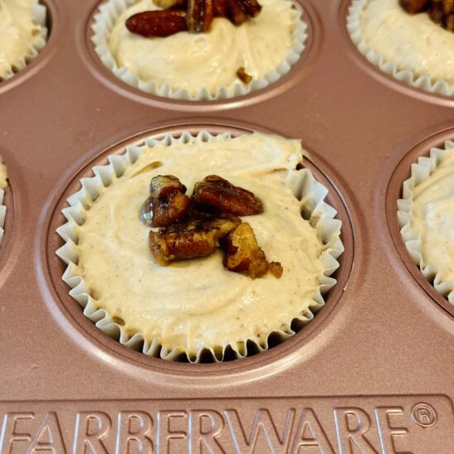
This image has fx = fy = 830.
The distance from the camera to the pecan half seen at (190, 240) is 19.4 centimeters.
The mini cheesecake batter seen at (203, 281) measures 5.7 centimeters across.
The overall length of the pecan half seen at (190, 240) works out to 2.2 centimeters.
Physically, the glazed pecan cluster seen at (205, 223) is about 3.6 centimeters in length.
